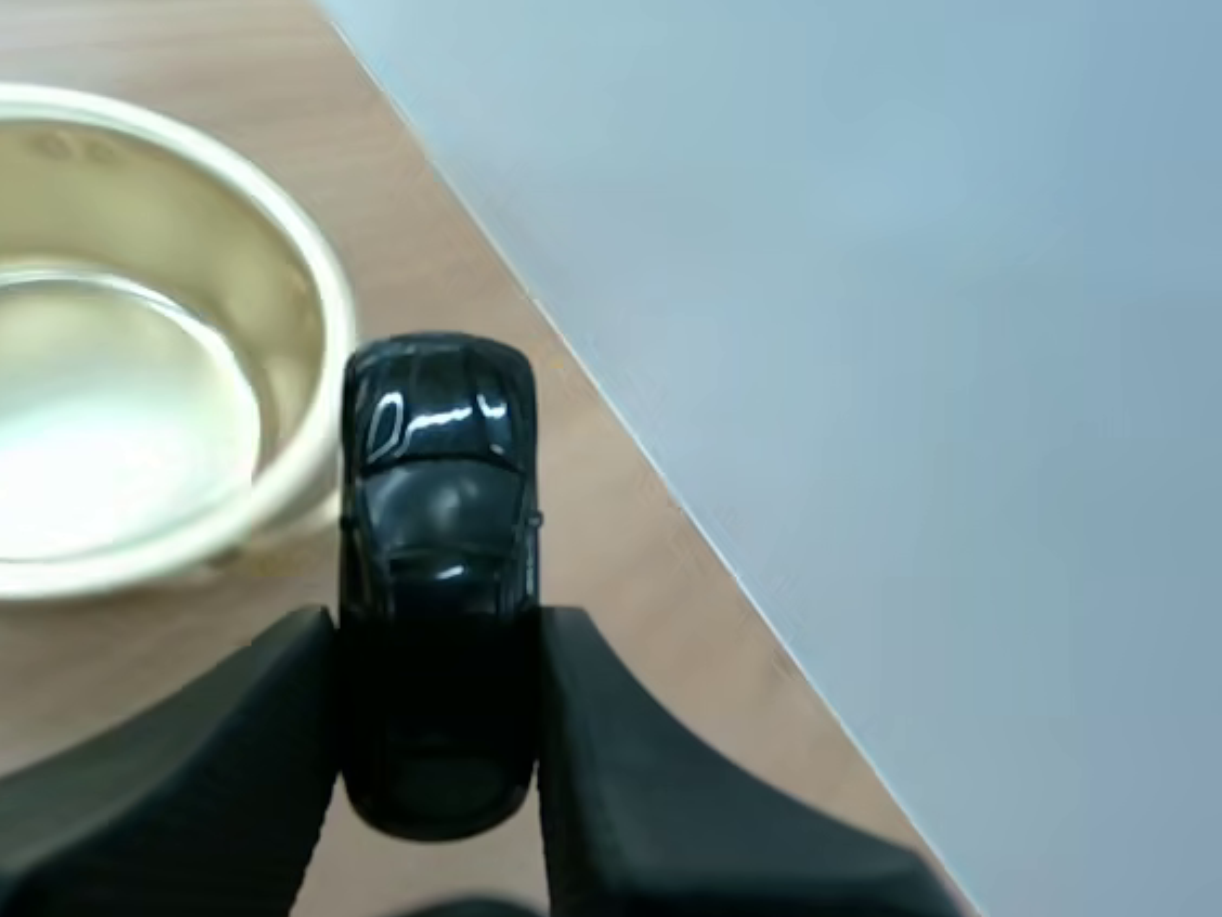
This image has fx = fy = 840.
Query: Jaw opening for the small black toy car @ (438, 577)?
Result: 26 mm.
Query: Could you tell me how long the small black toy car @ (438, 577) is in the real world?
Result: 67 mm.
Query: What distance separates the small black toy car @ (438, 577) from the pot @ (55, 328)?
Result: 244 mm.
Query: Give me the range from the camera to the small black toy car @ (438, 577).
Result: 104 mm.
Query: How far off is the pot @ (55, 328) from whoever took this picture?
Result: 288 mm.
